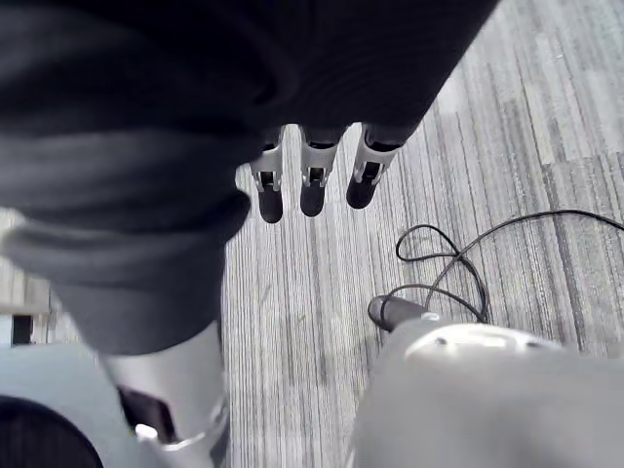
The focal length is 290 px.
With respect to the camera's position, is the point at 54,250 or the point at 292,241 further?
the point at 292,241

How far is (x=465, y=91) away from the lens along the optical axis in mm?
608

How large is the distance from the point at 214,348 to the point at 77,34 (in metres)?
0.066

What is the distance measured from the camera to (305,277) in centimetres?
65.7

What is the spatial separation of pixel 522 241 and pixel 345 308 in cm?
34.3

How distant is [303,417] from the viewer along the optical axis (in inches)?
23.77

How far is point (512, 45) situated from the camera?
59.0 cm

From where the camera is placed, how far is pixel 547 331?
0.490 m

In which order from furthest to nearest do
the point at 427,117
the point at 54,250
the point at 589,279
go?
the point at 427,117 > the point at 589,279 > the point at 54,250

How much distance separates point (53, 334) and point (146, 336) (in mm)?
1109

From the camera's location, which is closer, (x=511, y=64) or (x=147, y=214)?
(x=147, y=214)

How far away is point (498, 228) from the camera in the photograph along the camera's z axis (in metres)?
0.543

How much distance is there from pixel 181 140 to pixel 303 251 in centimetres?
62.4

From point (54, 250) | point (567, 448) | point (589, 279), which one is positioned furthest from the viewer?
point (589, 279)

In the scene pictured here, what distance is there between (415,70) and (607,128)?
69.5cm

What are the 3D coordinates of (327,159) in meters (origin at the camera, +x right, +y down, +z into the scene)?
(0.011, -0.041, 0.140)

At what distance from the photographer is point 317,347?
0.619m

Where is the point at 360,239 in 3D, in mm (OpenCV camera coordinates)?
(122, -13, 630)

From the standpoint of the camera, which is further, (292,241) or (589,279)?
(292,241)

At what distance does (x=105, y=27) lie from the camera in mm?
34

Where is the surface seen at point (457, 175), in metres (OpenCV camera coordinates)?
(0.305, -0.139, 0.584)

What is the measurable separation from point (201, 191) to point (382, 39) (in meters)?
0.044

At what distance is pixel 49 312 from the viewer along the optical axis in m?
0.909
